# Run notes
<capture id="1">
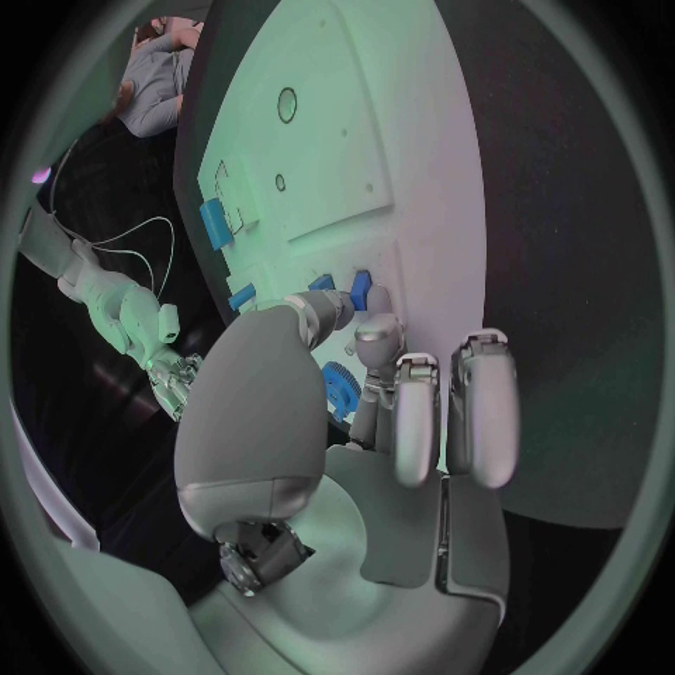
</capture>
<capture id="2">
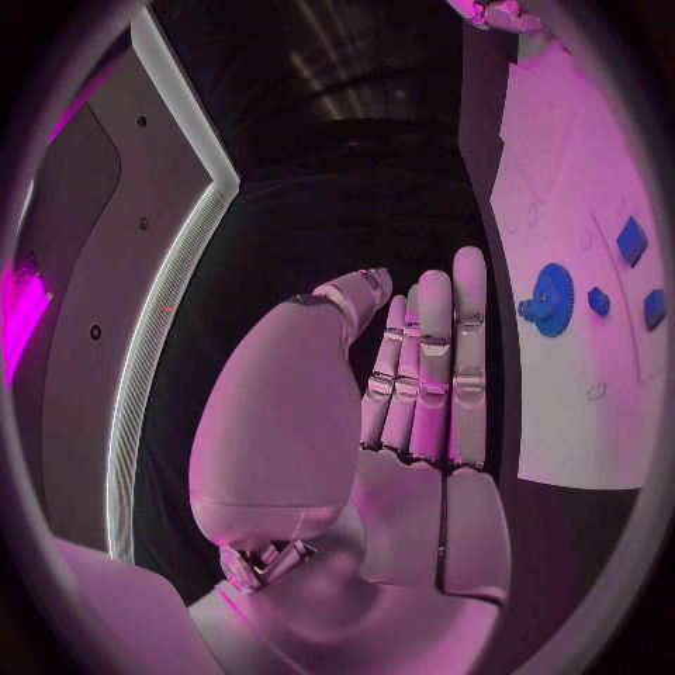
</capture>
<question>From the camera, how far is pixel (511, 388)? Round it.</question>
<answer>about 22 cm</answer>
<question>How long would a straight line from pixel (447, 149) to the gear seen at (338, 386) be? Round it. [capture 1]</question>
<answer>about 20 cm</answer>
